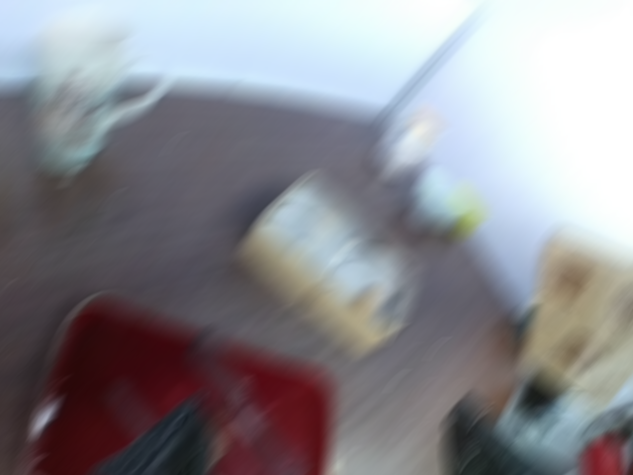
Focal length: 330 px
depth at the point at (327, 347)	34.6 cm
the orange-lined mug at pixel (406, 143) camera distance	61.6 cm
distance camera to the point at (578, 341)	23.2 cm
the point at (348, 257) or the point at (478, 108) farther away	The point at (478, 108)
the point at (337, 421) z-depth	30.1 cm
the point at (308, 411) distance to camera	28.9 cm
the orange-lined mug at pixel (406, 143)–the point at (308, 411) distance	51.3 cm
